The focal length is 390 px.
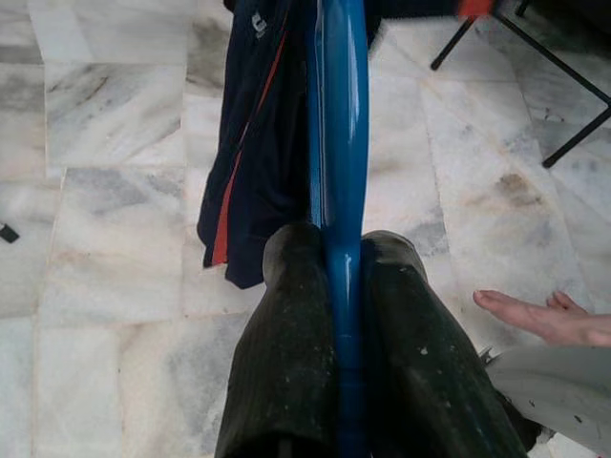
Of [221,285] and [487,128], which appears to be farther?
[487,128]

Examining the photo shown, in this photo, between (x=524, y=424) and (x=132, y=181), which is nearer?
(x=524, y=424)

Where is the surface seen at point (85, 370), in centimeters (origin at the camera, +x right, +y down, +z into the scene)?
(-42.3, 26.8, 72.4)

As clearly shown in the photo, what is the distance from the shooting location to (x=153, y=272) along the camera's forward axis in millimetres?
810

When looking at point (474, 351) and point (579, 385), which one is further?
point (579, 385)

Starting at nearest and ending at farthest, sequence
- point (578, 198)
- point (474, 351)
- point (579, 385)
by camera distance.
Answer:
point (474, 351) < point (579, 385) < point (578, 198)

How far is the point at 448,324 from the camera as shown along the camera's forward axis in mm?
63

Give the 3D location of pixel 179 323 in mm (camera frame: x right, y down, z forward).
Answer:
(-263, 192, 779)

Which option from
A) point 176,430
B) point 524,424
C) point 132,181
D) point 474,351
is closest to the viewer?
point 474,351

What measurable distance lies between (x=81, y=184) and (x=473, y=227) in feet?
3.040

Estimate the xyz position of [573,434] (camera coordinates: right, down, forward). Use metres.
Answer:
(0.229, 0.178, 0.332)

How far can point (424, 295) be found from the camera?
0.066m

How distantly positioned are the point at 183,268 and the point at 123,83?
53.0 centimetres

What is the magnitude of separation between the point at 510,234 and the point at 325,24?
101.1 cm

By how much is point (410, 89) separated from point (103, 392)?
104.3 cm

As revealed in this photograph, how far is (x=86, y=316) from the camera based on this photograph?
762 mm

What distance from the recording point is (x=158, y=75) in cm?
100.4

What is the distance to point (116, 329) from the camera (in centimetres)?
75.8

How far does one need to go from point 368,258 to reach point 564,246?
1086 mm

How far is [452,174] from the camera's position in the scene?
0.998 metres

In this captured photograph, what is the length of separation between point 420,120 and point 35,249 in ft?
3.194

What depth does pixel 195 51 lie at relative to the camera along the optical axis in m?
1.049

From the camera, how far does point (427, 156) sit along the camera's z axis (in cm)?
101.0
